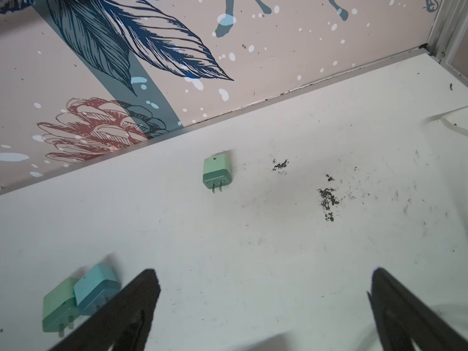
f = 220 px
**Counting everything to the gripper's right as seen by the camera, is the green plug at 217,164 one of the things counted?**
no

**Which sideways error, right or left from the camera's view, does the gripper have when the blue plug at 97,287 is the reference?**
right

**Someone named the side of the green plug at 217,164 that the blue plug at 97,287 is on and got it wrong. Which side did they name, left or right?**
right

